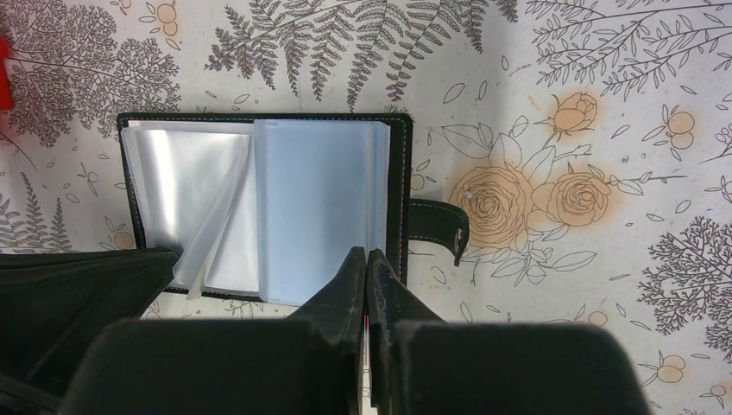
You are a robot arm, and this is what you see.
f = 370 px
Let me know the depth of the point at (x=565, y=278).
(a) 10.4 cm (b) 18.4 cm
(b) 18.4 cm
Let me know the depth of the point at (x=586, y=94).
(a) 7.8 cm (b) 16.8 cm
(b) 16.8 cm
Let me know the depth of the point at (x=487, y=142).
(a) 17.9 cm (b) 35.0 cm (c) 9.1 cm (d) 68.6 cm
(a) 17.9 cm
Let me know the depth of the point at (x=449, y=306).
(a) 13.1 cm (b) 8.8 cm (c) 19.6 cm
(c) 19.6 cm
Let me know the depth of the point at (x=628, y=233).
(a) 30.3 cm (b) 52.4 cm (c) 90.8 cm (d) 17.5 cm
(d) 17.5 cm
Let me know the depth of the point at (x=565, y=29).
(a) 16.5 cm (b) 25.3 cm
(a) 16.5 cm
